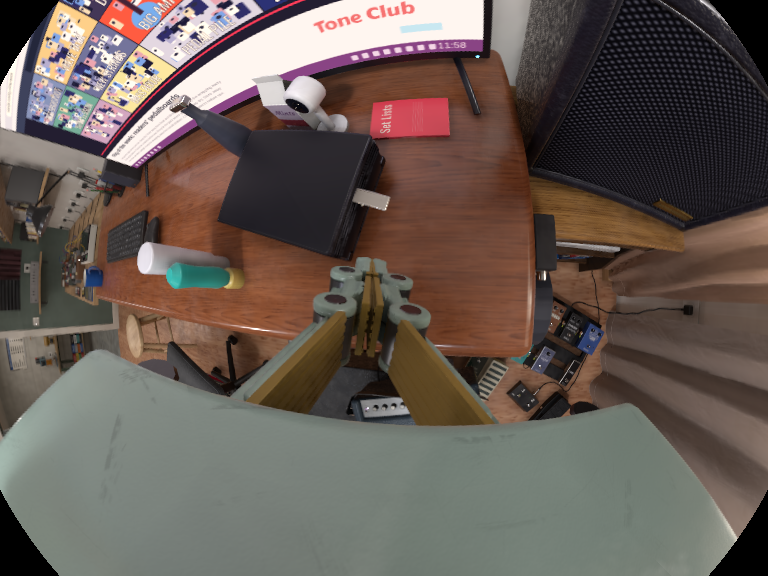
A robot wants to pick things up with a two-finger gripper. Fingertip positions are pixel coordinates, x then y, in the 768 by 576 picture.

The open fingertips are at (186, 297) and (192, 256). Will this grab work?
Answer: Yes

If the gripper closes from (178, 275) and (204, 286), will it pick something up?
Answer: No

